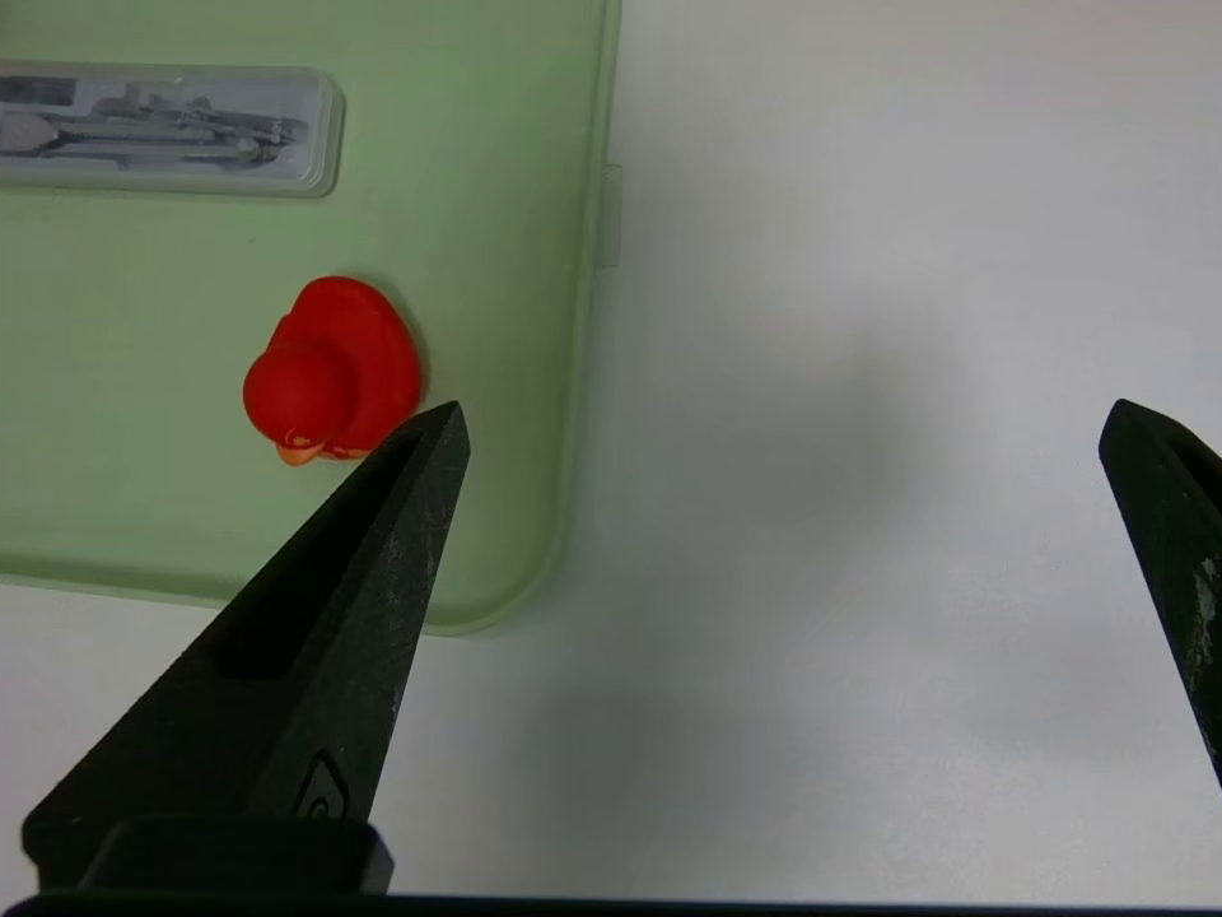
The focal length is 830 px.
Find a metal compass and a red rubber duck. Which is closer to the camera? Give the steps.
Metal compass: pixel (136, 129), depth ≈ 25.1 cm
Red rubber duck: pixel (332, 369), depth ≈ 21.4 cm
Depths: 21.4 < 25.1
Closer to the camera: red rubber duck
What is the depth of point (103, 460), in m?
0.257
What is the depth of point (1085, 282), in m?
0.223
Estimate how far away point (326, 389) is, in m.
0.212
